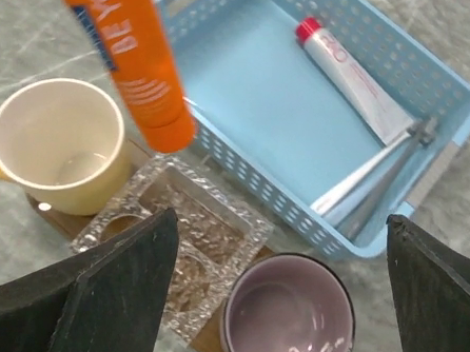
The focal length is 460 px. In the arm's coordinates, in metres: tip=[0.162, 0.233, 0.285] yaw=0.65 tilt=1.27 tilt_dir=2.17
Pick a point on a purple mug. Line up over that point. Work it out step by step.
Purple mug: pixel (289, 317)
Spot straight below the gripper: (245, 301)
Offset right in the picture ~ 0.037 m
Offset up in the picture ~ -0.012 m
Picture right, in the arm's axes = (cos(yaw), sin(yaw)) = (cos(0.65), sin(0.65)) = (0.796, 0.605)
Picture up, in the arm's axes = (-sin(yaw), cos(yaw)) = (-0.605, 0.796)
Move = offset right * picture right + offset up * picture up = 0.037 * (0.796, 0.605) + (-0.012) * (-0.605, 0.796) = (0.037, 0.013) m
New position = tip + move = (0.162, 0.233) + (0.037, 0.013) = (0.199, 0.246) m
Distance to move = sqrt(0.037**2 + 0.013**2) = 0.039 m
Already lined up (within 0.02 m)? 0.039 >= 0.02, so no
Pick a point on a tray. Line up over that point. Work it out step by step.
Tray: pixel (289, 138)
Spot straight below the gripper: (245, 301)
Offset right in the picture ~ 0.041 m
Offset up in the picture ~ 0.166 m
Picture right, in the arm's axes = (cos(yaw), sin(yaw)) = (cos(0.65), sin(0.65)) = (0.796, 0.605)
Picture up, in the arm's axes = (-sin(yaw), cos(yaw)) = (-0.605, 0.796)
Move = offset right * picture right + offset up * picture up = 0.041 * (0.796, 0.605) + 0.166 * (-0.605, 0.796) = (-0.068, 0.157) m
New position = tip + move = (0.162, 0.233) + (-0.068, 0.157) = (0.094, 0.390) m
Distance to move = sqrt((-0.068)**2 + 0.157**2) = 0.171 m
Already lined up (within 0.02 m)? 0.171 >= 0.02, so no
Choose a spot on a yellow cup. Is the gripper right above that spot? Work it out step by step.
Yellow cup: pixel (50, 149)
Spot straight below the gripper: (245, 301)
Offset right in the picture ~ -0.157 m
Offset up in the picture ~ 0.108 m
Picture right, in the arm's axes = (cos(yaw), sin(yaw)) = (cos(0.65), sin(0.65)) = (0.796, 0.605)
Picture up, in the arm's axes = (-sin(yaw), cos(yaw)) = (-0.605, 0.796)
Move = offset right * picture right + offset up * picture up = -0.157 * (0.796, 0.605) + 0.108 * (-0.605, 0.796) = (-0.190, -0.009) m
New position = tip + move = (0.162, 0.233) + (-0.190, -0.009) = (-0.028, 0.224) m
Distance to move = sqrt((-0.190)**2 + (-0.009)**2) = 0.190 m
Lined up (within 0.02 m)? 0.190 >= 0.02, so no
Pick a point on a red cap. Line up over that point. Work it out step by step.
Red cap: pixel (311, 25)
Spot straight below the gripper: (245, 301)
Offset right in the picture ~ 0.060 m
Offset up in the picture ~ 0.289 m
Picture right, in the arm's axes = (cos(yaw), sin(yaw)) = (cos(0.65), sin(0.65)) = (0.796, 0.605)
Picture up, in the arm's axes = (-sin(yaw), cos(yaw)) = (-0.605, 0.796)
Move = offset right * picture right + offset up * picture up = 0.060 * (0.796, 0.605) + 0.289 * (-0.605, 0.796) = (-0.127, 0.266) m
New position = tip + move = (0.162, 0.233) + (-0.127, 0.266) = (0.035, 0.499) m
Distance to move = sqrt((-0.127)**2 + 0.266**2) = 0.295 m
Already lined up (within 0.02 m)? 0.295 >= 0.02, so no
